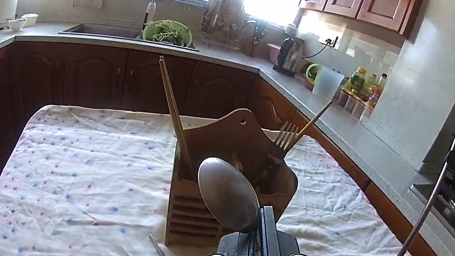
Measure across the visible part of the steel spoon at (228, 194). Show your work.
Actual size ≈ 2.1 cm
Edges: (209, 209), (247, 180)
Apparent size = √((247 - 209)² + (209 - 180)²) = 48 px
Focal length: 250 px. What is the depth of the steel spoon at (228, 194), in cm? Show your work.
Distance from the camera = focal length · actual size / apparent size = 250 · 2.1 / 48 = 10.9 cm
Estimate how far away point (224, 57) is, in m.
1.275
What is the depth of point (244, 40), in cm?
158.3
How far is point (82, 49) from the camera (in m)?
0.904
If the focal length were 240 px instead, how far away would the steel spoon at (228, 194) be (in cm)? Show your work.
Distance from the camera = focal length · actual size / apparent size = 240 · 2.1 / 48 = 10.5 cm
